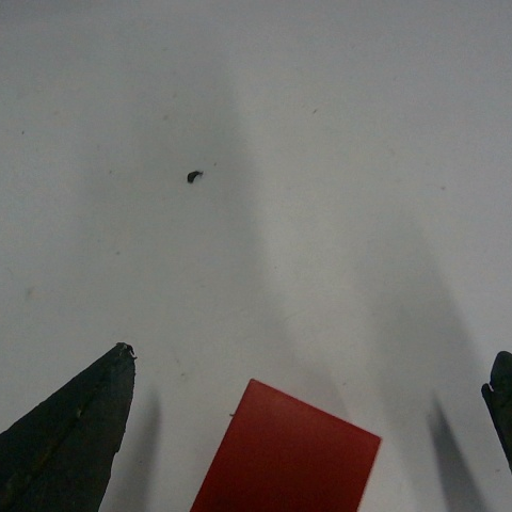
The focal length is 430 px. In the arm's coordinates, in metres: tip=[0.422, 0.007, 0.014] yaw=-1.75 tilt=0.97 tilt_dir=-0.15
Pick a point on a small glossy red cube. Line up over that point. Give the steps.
Small glossy red cube: pixel (287, 453)
Going straight down, the gripper lands at: (308, 388)
Error right in the image ≈ -0.005 m
Error up in the image ≈ -0.020 m
Image right, in the arm's axes = (cos(yaw), sin(yaw)) = (cos(-1.75), sin(-1.75)) = (-0.178, -0.984)
Image up, in the arm's axes = (-sin(yaw), cos(yaw)) = (0.984, -0.178)
Move = error right · image right + error up · image up = -0.005 · (-0.178, -0.984) + (-0.020) · (0.984, -0.178) = (-0.019, 0.008) m
New position = tip + move = (0.422, 0.007) + (-0.019, 0.008) = (0.403, 0.015) m
Length of the move = √((-0.019)² + 0.008²) = 0.021 m
Lined up already (within 0.02 m)? 0.021 ≥ 0.02, so no
